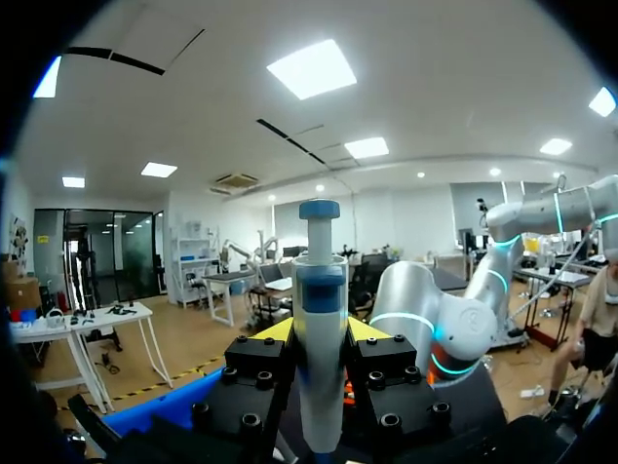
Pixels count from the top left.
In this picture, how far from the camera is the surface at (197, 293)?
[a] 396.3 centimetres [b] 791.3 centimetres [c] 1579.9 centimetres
[a] 396.3 centimetres
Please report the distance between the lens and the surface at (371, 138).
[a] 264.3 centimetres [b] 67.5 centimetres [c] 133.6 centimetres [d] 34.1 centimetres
[a] 264.3 centimetres
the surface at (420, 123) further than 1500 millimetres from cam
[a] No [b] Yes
[b] Yes
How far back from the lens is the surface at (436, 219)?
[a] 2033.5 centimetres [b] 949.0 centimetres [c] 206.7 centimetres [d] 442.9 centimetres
[d] 442.9 centimetres
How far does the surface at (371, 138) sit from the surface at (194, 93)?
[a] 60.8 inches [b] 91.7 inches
[b] 91.7 inches
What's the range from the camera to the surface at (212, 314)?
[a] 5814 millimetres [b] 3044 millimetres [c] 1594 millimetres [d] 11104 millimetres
[b] 3044 millimetres
